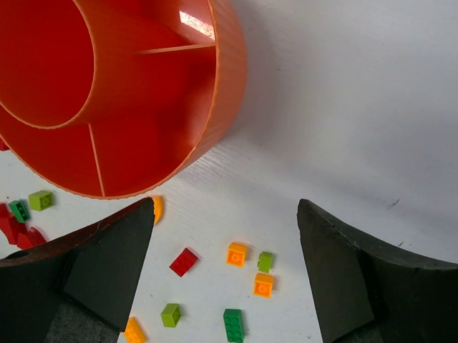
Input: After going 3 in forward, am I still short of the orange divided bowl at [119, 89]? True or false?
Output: False.
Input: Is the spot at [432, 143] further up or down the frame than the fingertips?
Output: Up.
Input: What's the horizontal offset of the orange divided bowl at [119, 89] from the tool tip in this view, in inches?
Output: Left by 1.9 in.
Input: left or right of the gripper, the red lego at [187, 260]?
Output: Left.
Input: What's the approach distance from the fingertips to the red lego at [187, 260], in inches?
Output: 0.9 in.
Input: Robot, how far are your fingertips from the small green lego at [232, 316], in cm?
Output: 17.1 cm.
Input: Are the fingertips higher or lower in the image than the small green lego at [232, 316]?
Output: Higher.
